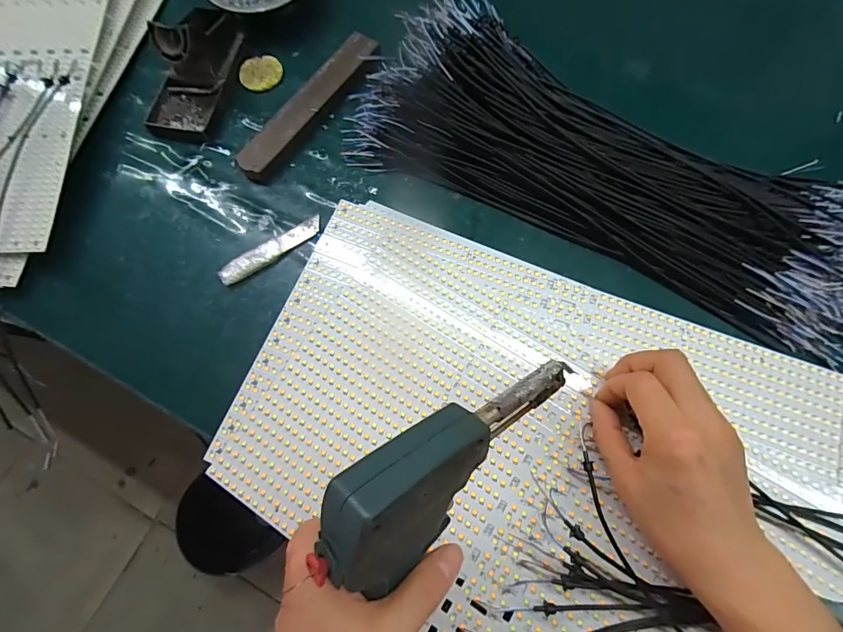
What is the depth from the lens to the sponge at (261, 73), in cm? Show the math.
Edges: (238, 73), (283, 73)
True size parallel to the image plane ≈ 4.9 cm
Size in the image = 283 - 238 = 45 px
Focal length ≈ 420 px
Distance from the camera = focal length × true size / size in the image = 420 × 4.9 / 45 = 45.7 cm
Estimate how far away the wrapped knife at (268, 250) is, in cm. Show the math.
Edges: (220, 279), (319, 223)
True size parallel to the image plane ≈ 10.7 cm
Size in the image = √((319 - 220)² + (279 - 223)²) = 114 px
Distance from the camera = focal length × true size / size in the image = 420 × 10.7 / 114 = 39.4 cm
